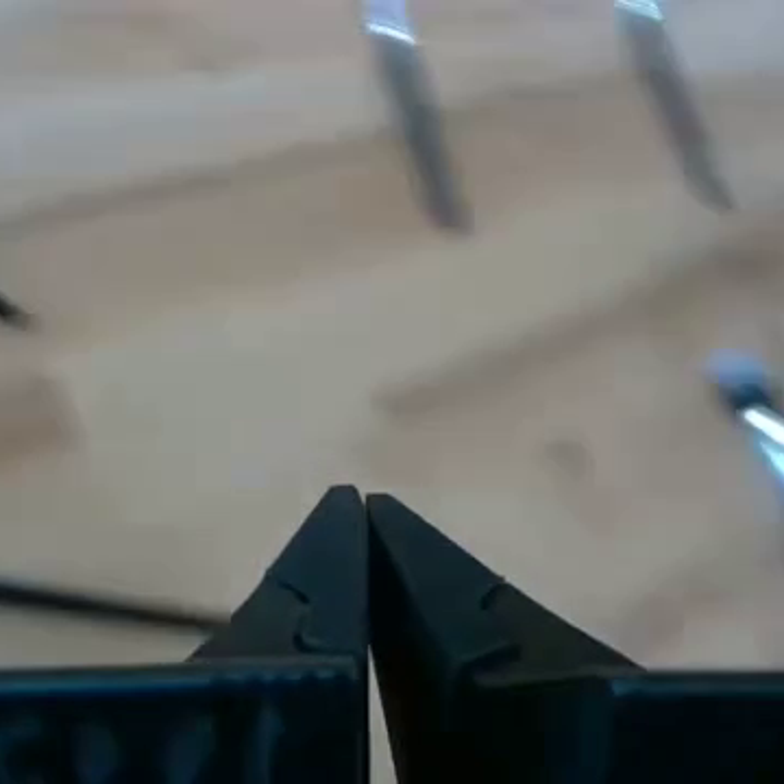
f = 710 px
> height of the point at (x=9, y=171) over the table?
About 0.0 cm
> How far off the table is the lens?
About 20.9 cm
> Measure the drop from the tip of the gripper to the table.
About 10.8 cm
